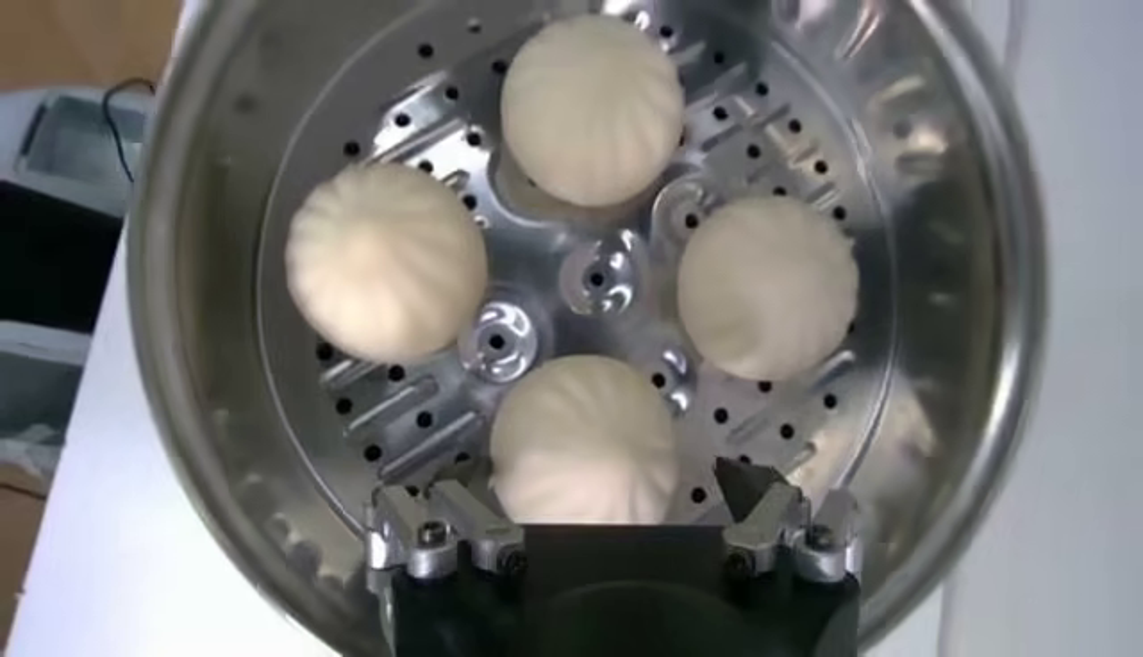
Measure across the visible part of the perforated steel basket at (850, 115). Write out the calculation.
True size ~ 28.9 cm
Opposite edges: (134, 326), (1040, 326)
Size in pixels = 1040 - 134 = 906 px
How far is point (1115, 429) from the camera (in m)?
0.386
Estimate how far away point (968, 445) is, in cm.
19.2
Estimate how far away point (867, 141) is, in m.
0.266
